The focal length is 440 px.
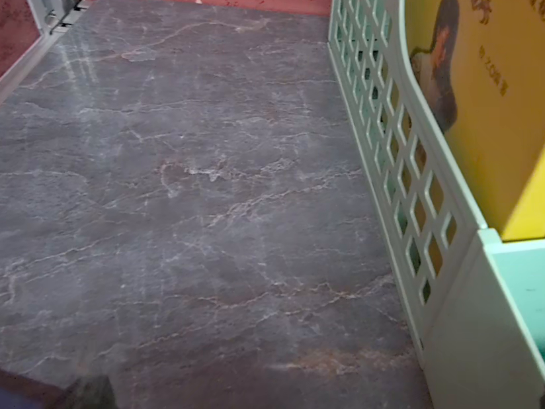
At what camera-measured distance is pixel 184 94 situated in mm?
330

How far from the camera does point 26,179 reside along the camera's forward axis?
0.28 m

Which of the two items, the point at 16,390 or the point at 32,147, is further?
the point at 32,147

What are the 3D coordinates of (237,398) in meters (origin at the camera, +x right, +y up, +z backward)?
(-0.013, -0.074, -0.200)

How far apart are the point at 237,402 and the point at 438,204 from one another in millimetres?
112

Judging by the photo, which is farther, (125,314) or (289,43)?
(289,43)

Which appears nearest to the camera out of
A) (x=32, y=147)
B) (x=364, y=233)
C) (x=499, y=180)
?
(x=499, y=180)

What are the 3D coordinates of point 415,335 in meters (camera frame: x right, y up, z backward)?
(0.067, -0.055, -0.207)

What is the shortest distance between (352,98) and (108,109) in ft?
0.56

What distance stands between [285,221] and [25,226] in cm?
13.9

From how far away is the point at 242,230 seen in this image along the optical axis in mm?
253

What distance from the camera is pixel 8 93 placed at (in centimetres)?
33.7

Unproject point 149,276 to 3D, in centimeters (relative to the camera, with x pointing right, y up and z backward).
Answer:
(-5.9, -3.1, -23.8)

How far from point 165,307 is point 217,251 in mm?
36

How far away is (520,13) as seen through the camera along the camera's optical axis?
11.4 cm

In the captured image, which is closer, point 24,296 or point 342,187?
point 24,296

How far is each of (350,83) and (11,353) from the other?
232 millimetres

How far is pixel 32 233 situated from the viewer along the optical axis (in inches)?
10.11

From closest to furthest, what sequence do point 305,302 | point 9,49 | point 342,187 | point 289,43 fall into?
point 305,302
point 342,187
point 289,43
point 9,49

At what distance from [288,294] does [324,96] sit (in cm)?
15.5

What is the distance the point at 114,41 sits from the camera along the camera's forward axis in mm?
376

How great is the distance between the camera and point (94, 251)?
0.25 m

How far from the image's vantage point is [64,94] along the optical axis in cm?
33.4
